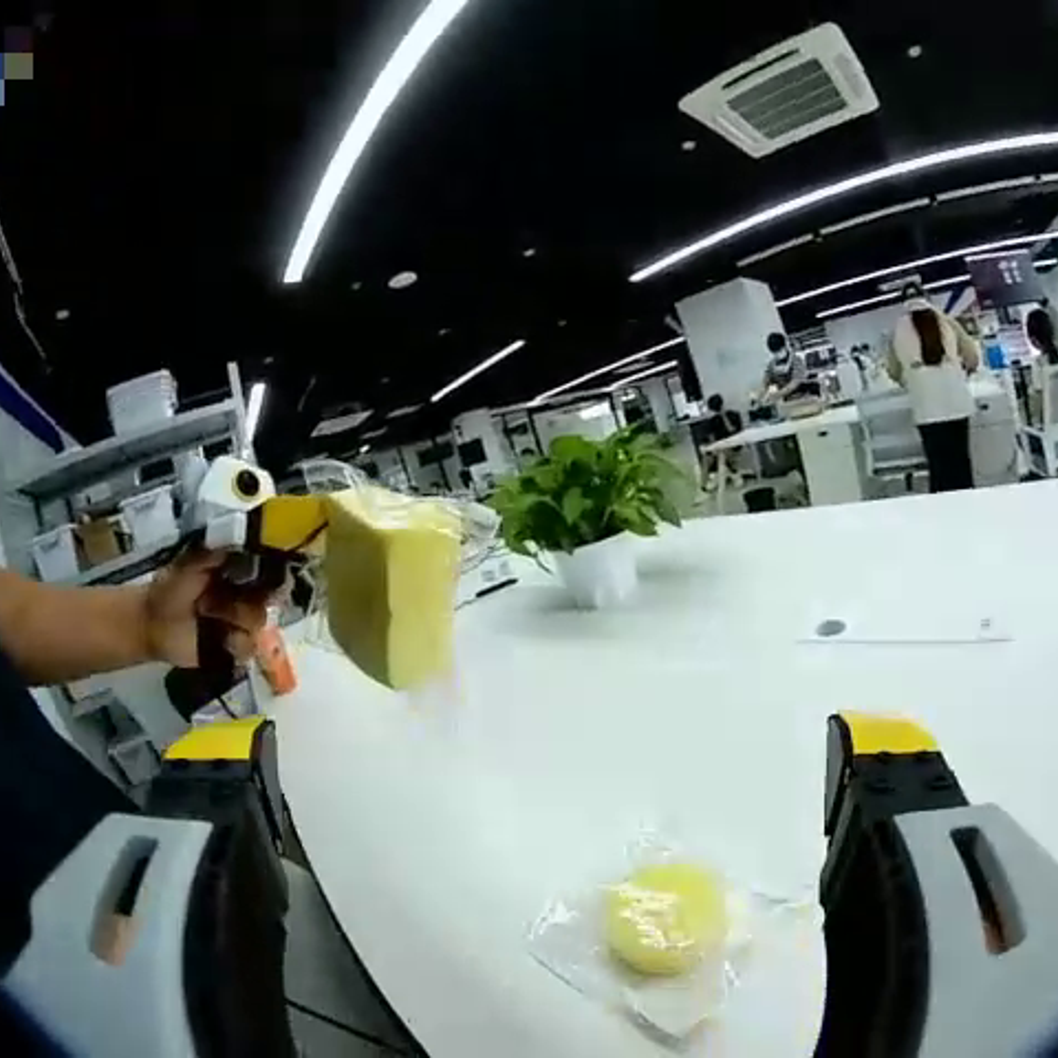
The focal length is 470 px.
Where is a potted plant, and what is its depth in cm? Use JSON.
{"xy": [589, 494], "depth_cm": 79.4}
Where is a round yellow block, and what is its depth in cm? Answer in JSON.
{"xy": [668, 904], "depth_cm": 19.8}
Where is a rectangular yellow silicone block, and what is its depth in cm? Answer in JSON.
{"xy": [395, 545], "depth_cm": 18.2}
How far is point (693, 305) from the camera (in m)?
5.364
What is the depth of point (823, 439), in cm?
270.0
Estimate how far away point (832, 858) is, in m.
0.059
